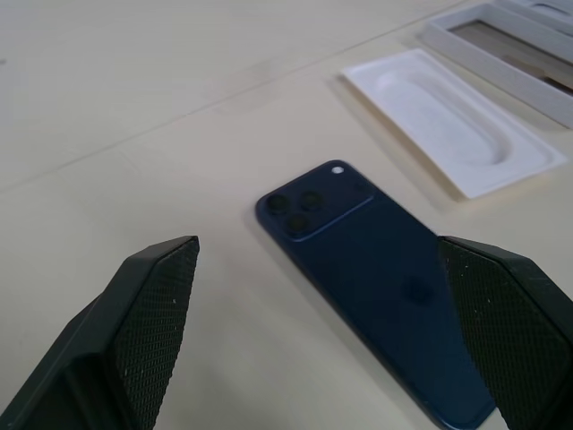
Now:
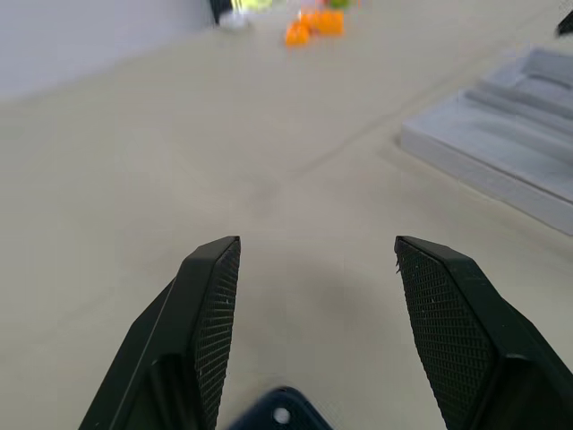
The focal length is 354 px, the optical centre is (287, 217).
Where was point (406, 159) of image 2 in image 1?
[429, 43]
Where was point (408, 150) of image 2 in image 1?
[431, 38]
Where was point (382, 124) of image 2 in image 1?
[412, 18]
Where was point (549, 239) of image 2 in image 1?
[528, 99]
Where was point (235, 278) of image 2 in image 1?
on the gripper
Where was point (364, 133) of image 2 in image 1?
[397, 23]
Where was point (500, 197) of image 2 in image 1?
[497, 72]
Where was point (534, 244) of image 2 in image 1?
[517, 101]
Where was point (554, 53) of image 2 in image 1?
out of view
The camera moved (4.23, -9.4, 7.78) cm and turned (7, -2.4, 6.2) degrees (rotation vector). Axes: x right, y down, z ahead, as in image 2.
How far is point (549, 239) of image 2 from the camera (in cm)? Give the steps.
Same point in image 1: (528, 99)
Lens distortion: small
Without the rotation = (528, 99) rotated by (-7, 2.4, -6.2) degrees = (529, 117)
Shift in y = 117 - 239 = -122 px
Pixels from centre = 117 - 217 = -100 px
Depth = (focal length * move down - pixels from centre * move ahead) / shift = (354 * (-9.4) - (-100) * 7.78) / (-122) = (-3327.6 - (-778)) / (-122) = -2549.6 / (-122) = 20.9 cm
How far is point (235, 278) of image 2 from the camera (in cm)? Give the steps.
Same point in image 1: it moves with the camera, so can't triangulate
Estimated depth ~ 9.2 cm
